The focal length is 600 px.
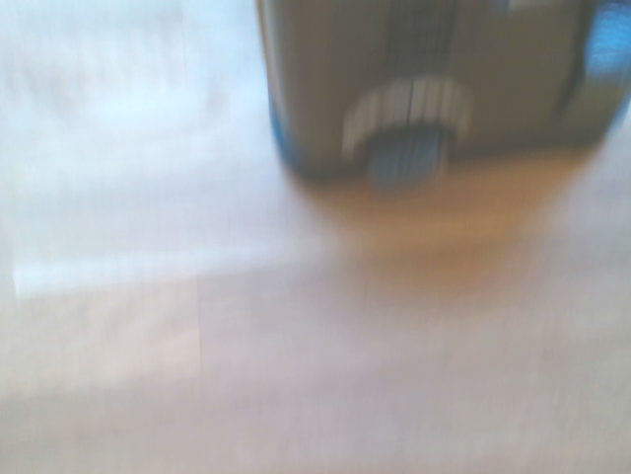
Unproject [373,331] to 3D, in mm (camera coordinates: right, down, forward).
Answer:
(30, 54, 322)

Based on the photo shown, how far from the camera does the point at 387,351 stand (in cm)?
32.0

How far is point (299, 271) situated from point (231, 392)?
74mm

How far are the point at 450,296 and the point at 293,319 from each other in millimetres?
86

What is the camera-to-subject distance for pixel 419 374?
0.32 metres

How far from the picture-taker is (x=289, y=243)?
1.101ft

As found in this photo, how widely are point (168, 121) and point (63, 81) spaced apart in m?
0.07

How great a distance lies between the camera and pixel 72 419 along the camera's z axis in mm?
321

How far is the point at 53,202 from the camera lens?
1.142 feet

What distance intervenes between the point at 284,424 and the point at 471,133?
0.18 meters

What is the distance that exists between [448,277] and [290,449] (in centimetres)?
12.3

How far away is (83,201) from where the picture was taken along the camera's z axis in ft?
1.14

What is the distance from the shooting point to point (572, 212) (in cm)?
33.2

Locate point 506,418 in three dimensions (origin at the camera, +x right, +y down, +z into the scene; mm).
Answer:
(97, 96, 309)

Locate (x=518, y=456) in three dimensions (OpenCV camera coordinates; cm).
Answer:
(10.1, 11.3, 30.4)

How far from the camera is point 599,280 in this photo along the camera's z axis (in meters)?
0.32

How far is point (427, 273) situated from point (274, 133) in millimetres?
115

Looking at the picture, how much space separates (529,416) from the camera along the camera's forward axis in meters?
0.31
